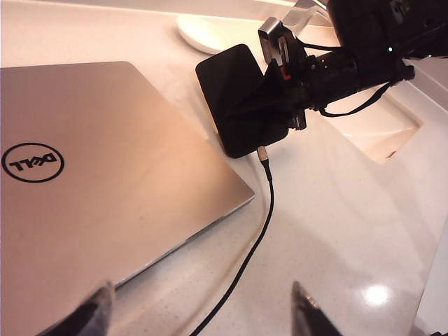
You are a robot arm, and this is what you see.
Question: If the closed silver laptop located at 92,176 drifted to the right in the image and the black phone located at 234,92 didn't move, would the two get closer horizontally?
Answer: Yes.

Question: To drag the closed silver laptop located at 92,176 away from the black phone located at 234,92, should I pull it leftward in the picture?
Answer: Yes.

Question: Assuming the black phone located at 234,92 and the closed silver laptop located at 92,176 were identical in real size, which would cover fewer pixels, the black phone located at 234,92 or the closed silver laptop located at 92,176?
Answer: The black phone.

